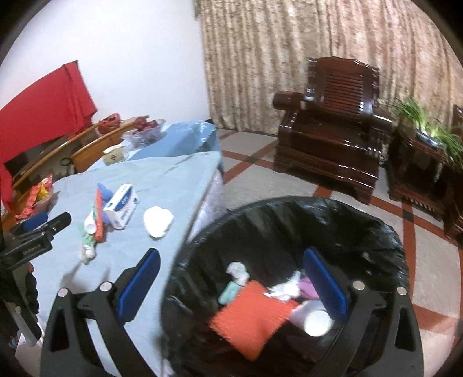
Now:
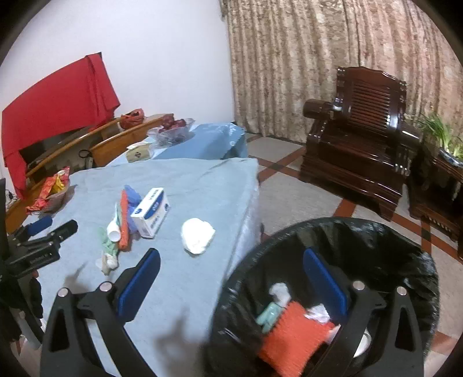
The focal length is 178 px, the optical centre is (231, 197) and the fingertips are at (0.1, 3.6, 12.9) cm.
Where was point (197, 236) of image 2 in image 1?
[158, 221]
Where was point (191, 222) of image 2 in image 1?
[151, 210]
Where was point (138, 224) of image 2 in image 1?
[110, 217]
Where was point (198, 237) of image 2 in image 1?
[158, 222]
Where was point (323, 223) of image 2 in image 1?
[272, 202]
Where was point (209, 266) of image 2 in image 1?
[166, 246]
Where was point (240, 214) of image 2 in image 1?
[195, 200]
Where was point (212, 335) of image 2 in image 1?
[163, 302]
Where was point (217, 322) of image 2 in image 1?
[166, 291]
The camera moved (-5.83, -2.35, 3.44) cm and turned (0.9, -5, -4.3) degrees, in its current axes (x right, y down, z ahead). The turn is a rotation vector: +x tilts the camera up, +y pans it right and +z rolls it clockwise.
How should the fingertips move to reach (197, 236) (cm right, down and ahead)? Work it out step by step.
In image 1: (158, 221)
Lens distortion: too large to triangulate
Depth by eye ≈ 28.2 cm
Right of the camera ≈ -5.5 cm
Down from the camera ≈ 6.3 cm
Offset = (right, down, depth) - fingertips = (-5.5, 6.3, 28.2) - (0.1, 3.6, 12.9) = (-5.6, 2.7, 15.3) cm
Between the fingers? no
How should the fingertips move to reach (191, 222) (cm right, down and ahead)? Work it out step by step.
In image 1: (151, 210)
Lens distortion: too large to triangulate
Depth by eye ≈ 29.5 cm
Right of the camera ≈ -6.9 cm
Down from the camera ≈ 4.2 cm
Offset = (right, down, depth) - fingertips = (-6.9, 4.2, 29.5) - (0.1, 3.6, 12.9) = (-7.0, 0.6, 16.6) cm
Between the fingers? no
